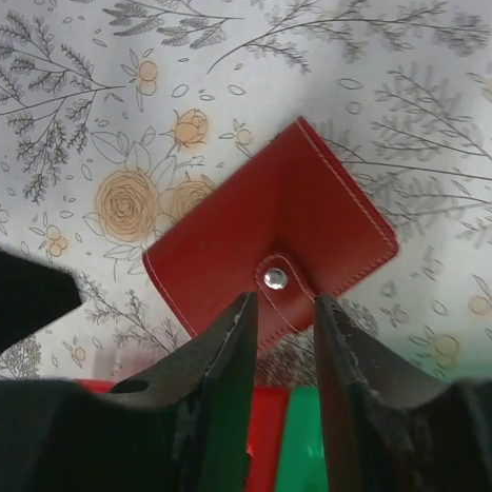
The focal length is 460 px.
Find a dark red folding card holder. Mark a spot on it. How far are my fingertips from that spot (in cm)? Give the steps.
Where the fingertips would meet: at (284, 302), depth ≈ 14.9 cm
Dark red folding card holder: at (290, 219), depth ≈ 20.4 cm
Forward = object depth - fingertip depth = 20.4 - 14.9 = 5.5 cm
Right of the fingertips ≈ 0.2 cm
Down from the fingertips ≈ -3.0 cm
Total distance = √(forward² + right² + down²) = √(5.5² + 0.2² + (-3.0)²) = 6.3 cm
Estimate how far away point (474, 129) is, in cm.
20.0
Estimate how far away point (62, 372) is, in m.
0.270
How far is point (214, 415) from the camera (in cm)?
6.9
